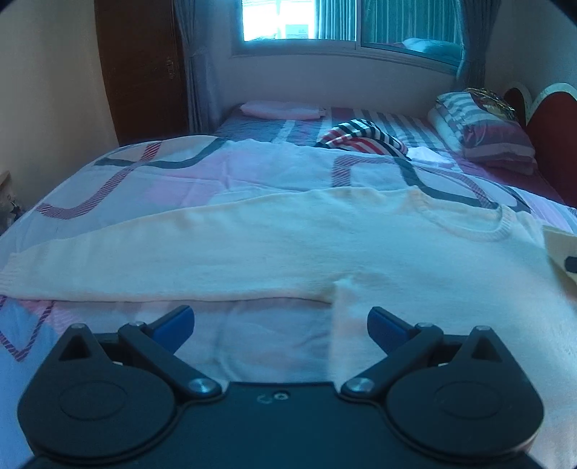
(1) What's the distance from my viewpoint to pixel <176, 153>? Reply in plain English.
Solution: I'd say 41.1 centimeters.
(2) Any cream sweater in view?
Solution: yes
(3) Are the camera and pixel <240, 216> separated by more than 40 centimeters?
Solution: no
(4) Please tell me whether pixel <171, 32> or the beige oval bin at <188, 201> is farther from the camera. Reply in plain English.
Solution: No beige oval bin in view, so I can't say.
